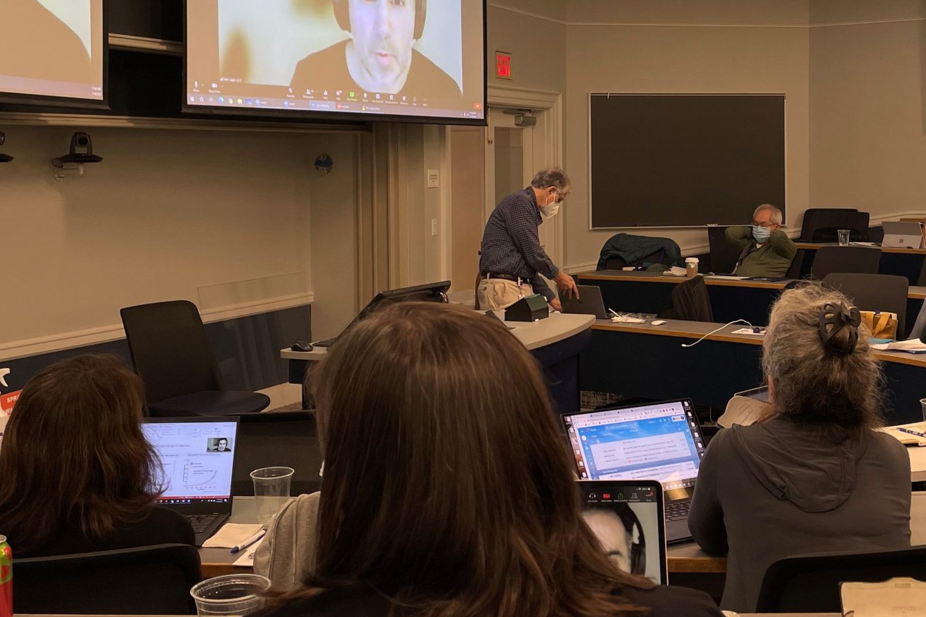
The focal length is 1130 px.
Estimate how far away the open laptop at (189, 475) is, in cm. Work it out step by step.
Opposite edges: (198, 420), (198, 547)
Real span ≈ 32.1 cm
Span in pixels = 547 - 420 = 127 px
Depth = focal length · real span / span in pixels = 1130 · 32.1 / 127 = 285.6 cm
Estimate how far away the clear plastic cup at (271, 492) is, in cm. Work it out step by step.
Opposite edges: (266, 467), (265, 525)
Real span ≈ 13.9 cm
Span in pixels = √((266 - 265)² + (525 - 467)²) = 58 px
Depth = focal length · real span / span in pixels = 1130 · 13.9 / 58 = 270.8 cm
